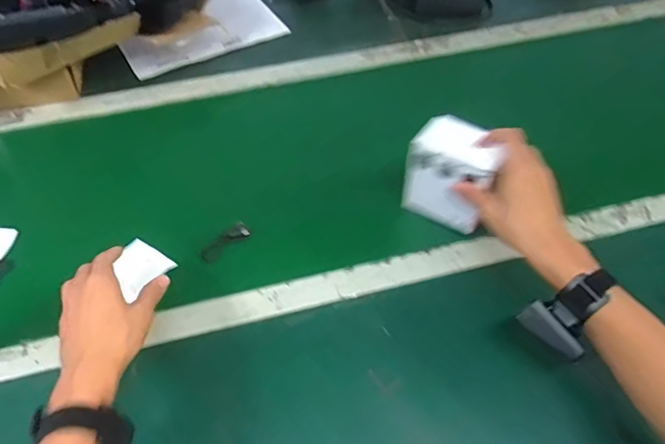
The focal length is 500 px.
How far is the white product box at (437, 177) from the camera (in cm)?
64.9
